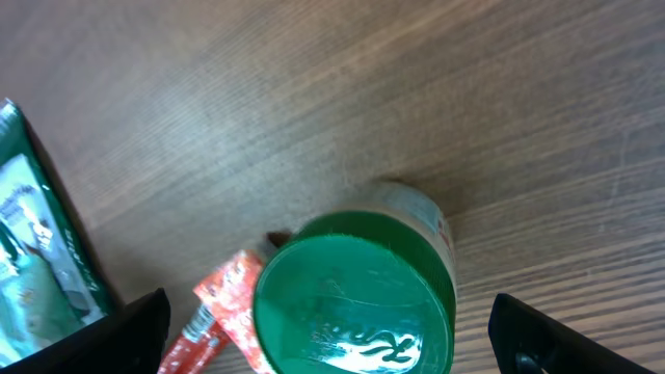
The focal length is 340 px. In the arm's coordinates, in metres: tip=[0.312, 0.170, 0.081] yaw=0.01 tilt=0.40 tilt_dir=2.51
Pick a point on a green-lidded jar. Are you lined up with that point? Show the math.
Green-lidded jar: pixel (356, 297)
Spot straight below the gripper: (337, 296)
Error right in the picture ≈ 0.006 m
Error up in the picture ≈ 0.001 m
Picture right, in the arm's axes = (cos(yaw), sin(yaw)) = (cos(0.01), sin(0.01)) = (1.000, 0.010)
Picture up, in the arm's axes = (-sin(yaw), cos(yaw)) = (-0.010, 1.000)
Move = error right × picture right + error up × picture up = 0.006 × (1.000, 0.010) + 0.001 × (-0.010, 1.000) = (0.006, 0.001) m
Goal = tip + move = (0.312, 0.170) + (0.006, 0.001) = (0.318, 0.171) m
Length of the move = √(0.006² + 0.001²) = 0.006 m
Lined up (within 0.02 m)? 0.006 < 0.02, so yes
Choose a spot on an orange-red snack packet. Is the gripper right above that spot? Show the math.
Orange-red snack packet: pixel (224, 291)
Spot straight below the gripper: (337, 296)
Error right in the picture ≈ -0.083 m
Error up in the picture ≈ -0.042 m
Picture right, in the arm's axes = (cos(yaw), sin(yaw)) = (cos(0.01), sin(0.01)) = (1.000, 0.010)
Picture up, in the arm's axes = (-sin(yaw), cos(yaw)) = (-0.010, 1.000)
Move = error right × picture right + error up × picture up = -0.083 × (1.000, 0.010) + (-0.042) × (-0.010, 1.000) = (-0.083, -0.043) m
Goal = tip + move = (0.312, 0.170) + (-0.083, -0.043) = (0.229, 0.127) m
Length of the move = √((-0.083)² + (-0.043)²) = 0.093 m
Lined up (within 0.02 m)? 0.093 ≥ 0.02, so no
